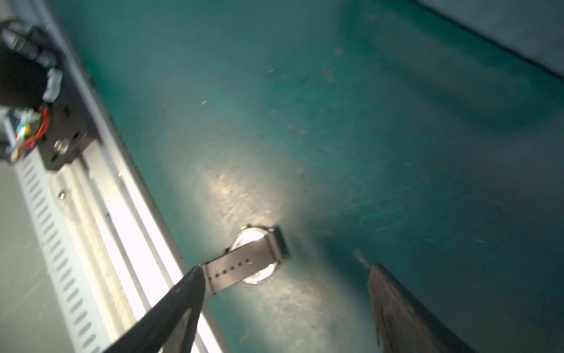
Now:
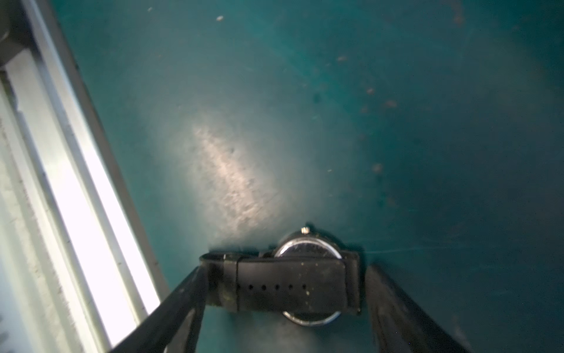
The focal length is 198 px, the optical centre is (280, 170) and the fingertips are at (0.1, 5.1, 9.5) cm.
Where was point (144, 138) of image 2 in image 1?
[167, 179]
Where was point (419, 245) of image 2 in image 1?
[330, 210]
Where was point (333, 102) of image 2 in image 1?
[271, 137]
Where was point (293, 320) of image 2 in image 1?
[249, 282]
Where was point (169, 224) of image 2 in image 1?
[186, 229]
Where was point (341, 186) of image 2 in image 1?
[282, 185]
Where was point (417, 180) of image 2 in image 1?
[323, 172]
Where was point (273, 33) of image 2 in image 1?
[235, 104]
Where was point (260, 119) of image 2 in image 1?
[232, 154]
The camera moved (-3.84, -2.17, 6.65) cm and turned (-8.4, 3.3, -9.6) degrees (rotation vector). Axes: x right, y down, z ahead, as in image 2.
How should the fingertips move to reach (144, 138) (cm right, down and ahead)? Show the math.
Match in image 1: (167, 179)
Lens distortion: small
Corrected for the turn = (167, 179) rotated by (8.4, -3.3, 9.6) degrees = (153, 129)
Disparity in x = 153 - 144 = 9 px, too small to triangulate
Depth ~ 11.7 cm
Right of the camera = (x - centre x) * depth / focal length = (144 - 280) * 11.7 / 198 = -8.0 cm
Down from the camera = (y - centre y) * depth / focal length = (138 - 170) * 11.7 / 198 = -1.9 cm
Offset = (right, down, depth) - fingertips = (-8.0, -1.9, 11.7) - (0.1, 5.1, 9.5) = (-8.1, -7.0, 2.2) cm
Would closing now pinch that exact spot? no
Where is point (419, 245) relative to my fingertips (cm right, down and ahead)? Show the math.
Match in image 1: (330, 210)
Lens distortion: small
Corrected for the turn = (330, 210) rotated by (8.4, -3.3, 9.6) degrees = (312, 187)
Disparity in x = 312 - 419 = -107 px
Pixels from centre = 312 - 280 = 32 px
Depth = (focal length * move right - pixels from centre * move ahead) / disparity = (198 * (-3.84) - 32 * 6.65) / (-107) = (-760.32 - 212.8) / (-107) = -973.12 / (-107) = 9.1 cm
Right of the camera ~ 6.4 cm
Down from the camera ~ 3.2 cm
Offset = (right, down, depth) - fingertips = (6.4, 3.2, 9.1) - (0.1, 5.1, 9.5) = (6.3, -1.9, -0.4) cm
Would closing now pinch that exact spot? no
